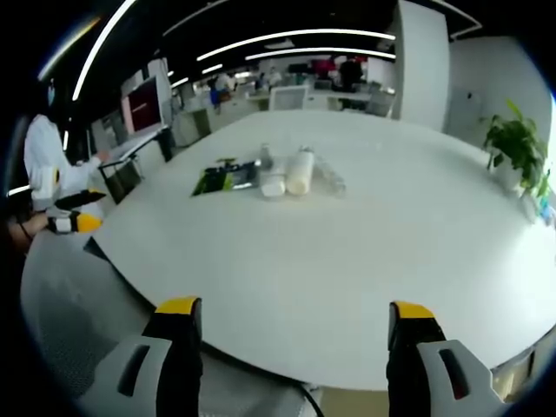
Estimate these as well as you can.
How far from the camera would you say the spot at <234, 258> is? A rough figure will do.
9in or so.
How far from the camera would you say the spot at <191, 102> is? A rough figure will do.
101in or so.
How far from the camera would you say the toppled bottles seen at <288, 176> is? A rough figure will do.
12in or so.
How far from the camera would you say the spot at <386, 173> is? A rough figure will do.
15in or so.
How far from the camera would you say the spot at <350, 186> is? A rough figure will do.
13in or so.
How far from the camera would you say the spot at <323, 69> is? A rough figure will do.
138in or so.
